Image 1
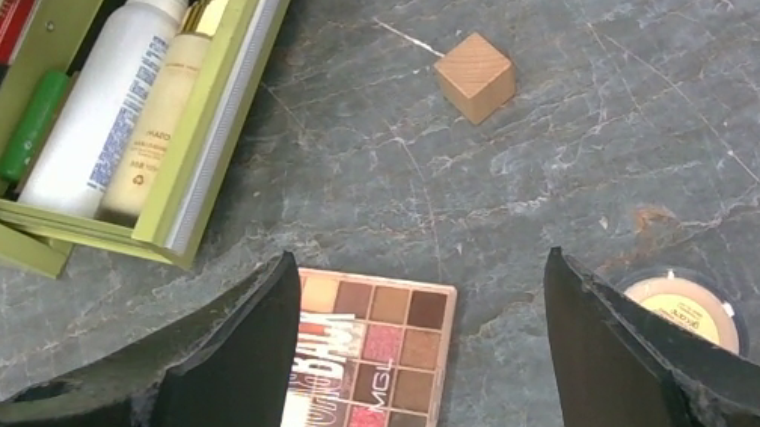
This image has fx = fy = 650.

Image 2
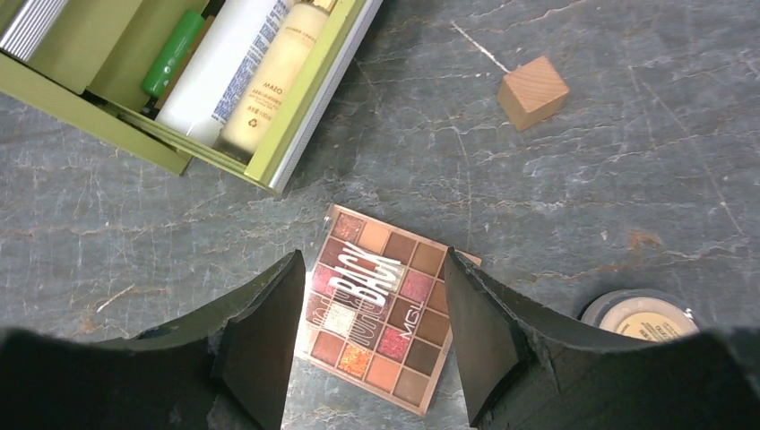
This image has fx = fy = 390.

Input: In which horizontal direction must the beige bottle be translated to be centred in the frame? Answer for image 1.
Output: right
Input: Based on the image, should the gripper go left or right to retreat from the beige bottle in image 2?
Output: right
